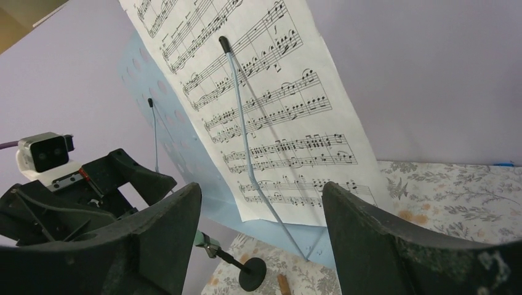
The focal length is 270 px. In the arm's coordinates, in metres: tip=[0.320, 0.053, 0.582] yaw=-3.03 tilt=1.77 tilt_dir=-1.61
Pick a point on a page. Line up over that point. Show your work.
Page: pixel (310, 149)
Where the gripper would land: below the picture
Error right in the picture ~ 0.019 m
Error up in the picture ~ 0.052 m
Picture right, in the arm's axes = (cos(yaw), sin(yaw)) = (cos(-3.03), sin(-3.03)) = (-0.994, -0.111)
Picture up, in the arm's axes = (-sin(yaw), cos(yaw)) = (0.111, -0.994)
Move = error right * picture right + error up * picture up = 0.019 * (-0.994, -0.111) + 0.052 * (0.111, -0.994) = (-0.013, -0.054) m
New position = tip + move = (0.320, 0.053) + (-0.013, -0.054) = (0.307, -0.001) m
Length of the move = sqrt((-0.013)**2 + (-0.054)**2) = 0.056 m
Lined up already (within 0.02 m)? 0.056 >= 0.02, so no
